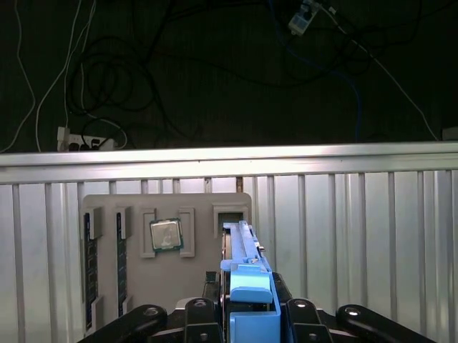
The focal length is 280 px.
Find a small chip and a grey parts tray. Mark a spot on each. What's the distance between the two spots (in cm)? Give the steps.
Small chip: at (166, 231), depth: about 33.7 cm
Grey parts tray: at (127, 275), depth: about 34.7 cm
Offset in the image plane: about 7.5 cm
Depth offset = 34.7 - 33.7 = 1.0 cm
Total distance = sqrt(offset in the image plane^2 + depth offset^2) = sqrt(7.5^2 + 1.0^2) = 7.6 cm
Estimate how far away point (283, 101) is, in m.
1.211
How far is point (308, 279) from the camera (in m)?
0.367
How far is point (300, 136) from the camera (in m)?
1.218
